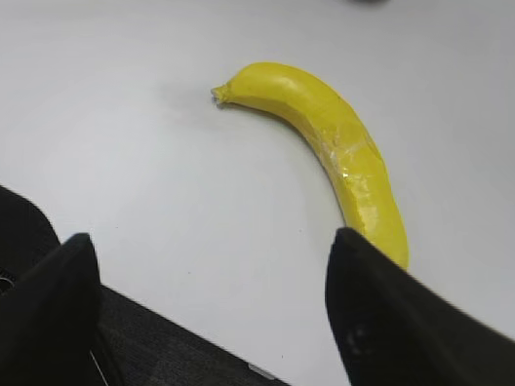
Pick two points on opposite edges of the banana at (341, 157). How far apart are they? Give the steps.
True size ≈ 13.2 cm
Opposite edges: (245, 67), (398, 211)
Apparent size = sqrt((398 - 245)^2 + (211 - 67)^2) = 210 px
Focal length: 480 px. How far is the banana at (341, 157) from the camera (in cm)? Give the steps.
Depth = focal length * true size / apparent size = 480 * 13.2 / 210 = 30.2 cm
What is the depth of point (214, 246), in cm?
30.3
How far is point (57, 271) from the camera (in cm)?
9.7
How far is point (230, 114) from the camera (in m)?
0.332
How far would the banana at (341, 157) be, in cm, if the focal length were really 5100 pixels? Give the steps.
Depth = focal length * true size / apparent size = 5100 * 13.2 / 210 = 320.6 cm
